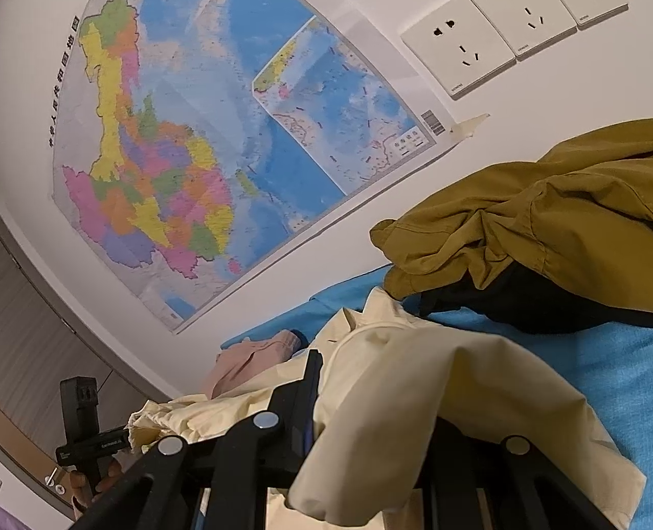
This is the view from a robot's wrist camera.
> Estimate the distance from the camera to the spot at (139, 346).
45.6 in
> How far from the camera would you say the spot at (218, 39) is?
11.6 in
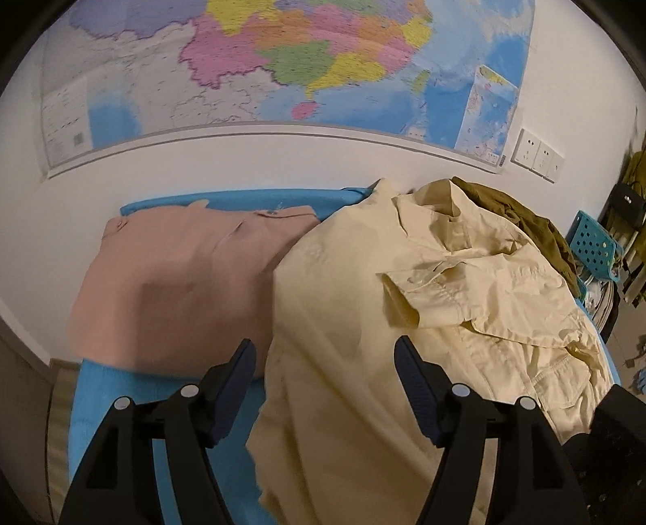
> Estimate the distance from the camera to the spot at (391, 94).
11.7 in
> How far from the camera would you say the spot at (480, 103) is?
12.1 in
